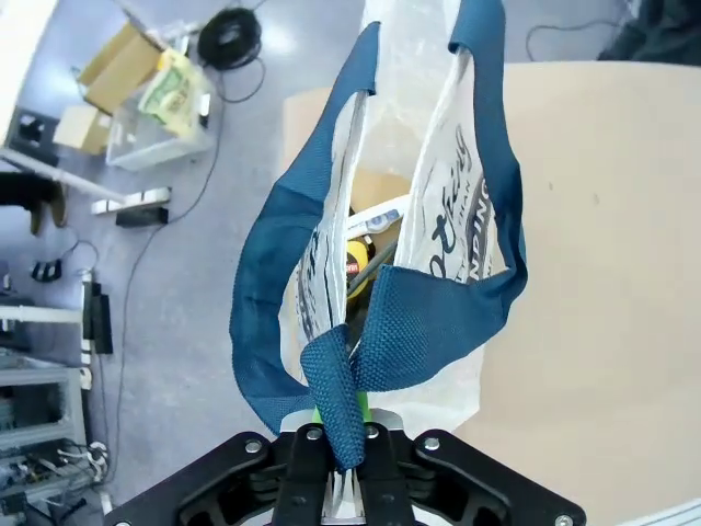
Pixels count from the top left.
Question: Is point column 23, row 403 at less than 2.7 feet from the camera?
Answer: No

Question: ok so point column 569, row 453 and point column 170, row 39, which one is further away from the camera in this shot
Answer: point column 170, row 39

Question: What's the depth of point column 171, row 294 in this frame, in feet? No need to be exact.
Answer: 5

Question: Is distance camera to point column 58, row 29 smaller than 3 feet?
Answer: No

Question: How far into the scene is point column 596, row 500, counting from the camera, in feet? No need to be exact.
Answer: 1

